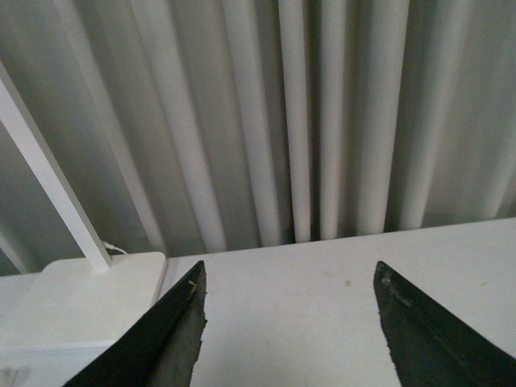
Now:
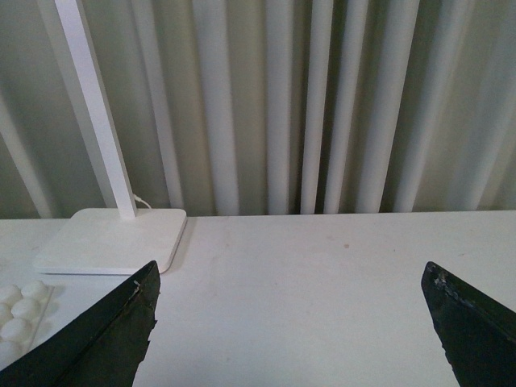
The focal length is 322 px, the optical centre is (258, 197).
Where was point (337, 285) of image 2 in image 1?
[338, 340]
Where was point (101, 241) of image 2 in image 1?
[70, 304]
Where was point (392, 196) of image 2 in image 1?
[397, 211]
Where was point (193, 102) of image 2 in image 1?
[159, 134]
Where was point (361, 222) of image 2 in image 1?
[364, 247]
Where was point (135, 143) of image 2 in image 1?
[101, 184]
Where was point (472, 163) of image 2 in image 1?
[487, 167]
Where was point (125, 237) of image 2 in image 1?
[97, 297]
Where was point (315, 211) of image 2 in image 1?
[312, 236]
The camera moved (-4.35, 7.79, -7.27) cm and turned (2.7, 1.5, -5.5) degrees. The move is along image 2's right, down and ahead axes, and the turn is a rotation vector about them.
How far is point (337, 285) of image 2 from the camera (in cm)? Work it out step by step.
In image 1: (338, 340)
Lens distortion: small
Without the rotation = (338, 340) rotated by (-2.7, -1.5, 5.5) degrees = (316, 364)
Shift in y = 364 - 285 = 79 px
Pixels from centre = 364 - 197 = 167 px
Depth = (focal length × move down - pixels from centre × move ahead) / shift = (322 × 7.79 - 167 × (-7.27)) / 79 = (2508.38 - (-1214.09)) / 79 = 3722.47 / 79 = 47.1 cm
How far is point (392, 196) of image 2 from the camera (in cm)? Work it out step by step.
In image 1: (397, 211)
Lens distortion: small
Without the rotation = (397, 211) rotated by (-2.7, -1.5, 5.5) degrees = (385, 239)
Shift in y = 239 - 196 = 43 px
Pixels from centre = 239 - 197 = 42 px
Depth = (focal length × move down - pixels from centre × move ahead) / shift = (322 × 7.79 - 42 × (-7.27)) / 43 = (2508.38 - (-305.34)) / 43 = 2813.72 / 43 = 65.4 cm
